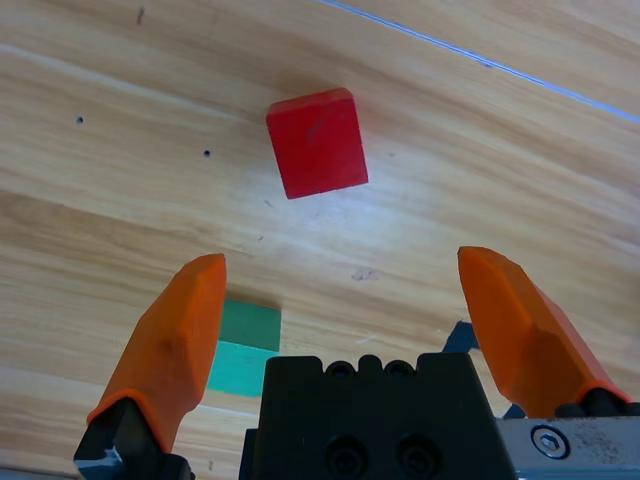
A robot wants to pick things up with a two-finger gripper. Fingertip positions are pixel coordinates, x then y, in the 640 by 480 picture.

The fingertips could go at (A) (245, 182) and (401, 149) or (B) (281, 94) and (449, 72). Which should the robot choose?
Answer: A

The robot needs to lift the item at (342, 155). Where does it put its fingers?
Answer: [[258, 150], [375, 123]]

